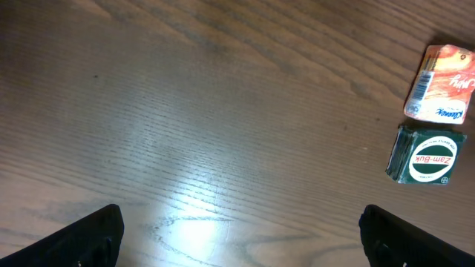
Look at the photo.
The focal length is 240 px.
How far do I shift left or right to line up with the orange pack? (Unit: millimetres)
201 millimeters to the right
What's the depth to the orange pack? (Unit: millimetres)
approximately 240 millimeters
